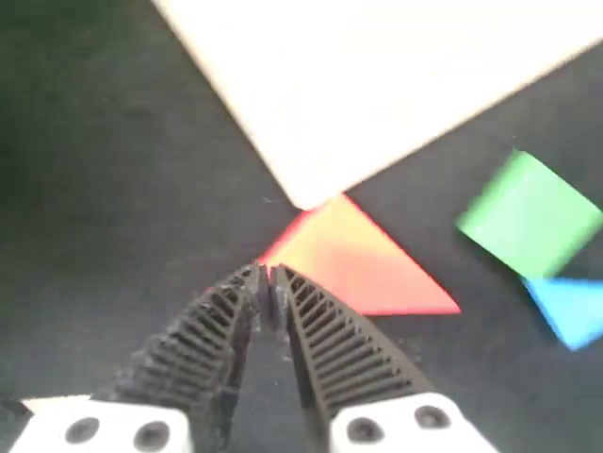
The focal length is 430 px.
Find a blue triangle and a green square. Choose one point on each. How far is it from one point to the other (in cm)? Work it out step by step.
Blue triangle: pixel (570, 304), depth ≈ 16.7 cm
Green square: pixel (530, 219), depth ≈ 15.5 cm
Gap across the image ≈ 4.0 cm
Depth gap = 16.7 − 15.5 = 1.2 cm
Total distance = √(gap across the image² + depth gap²) = √(4.0² + 1.2²) = 4.2 cm
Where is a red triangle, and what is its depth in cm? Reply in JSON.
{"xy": [332, 244], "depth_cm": 16.0}
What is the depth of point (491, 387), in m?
0.188
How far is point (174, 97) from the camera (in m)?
0.144
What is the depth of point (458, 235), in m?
0.165
